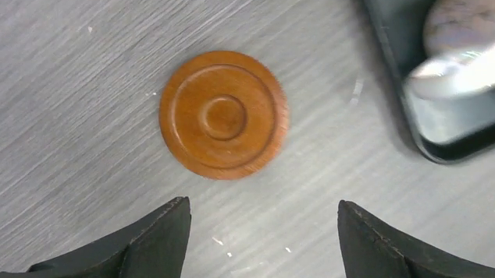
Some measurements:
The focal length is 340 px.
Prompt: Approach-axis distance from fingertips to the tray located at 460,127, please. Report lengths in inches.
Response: 5.5

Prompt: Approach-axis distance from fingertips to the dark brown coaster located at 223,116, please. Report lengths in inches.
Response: 5.3

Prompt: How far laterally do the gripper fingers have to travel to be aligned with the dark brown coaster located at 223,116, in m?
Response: left by 0.035

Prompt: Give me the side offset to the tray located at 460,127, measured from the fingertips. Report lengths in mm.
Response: right by 178

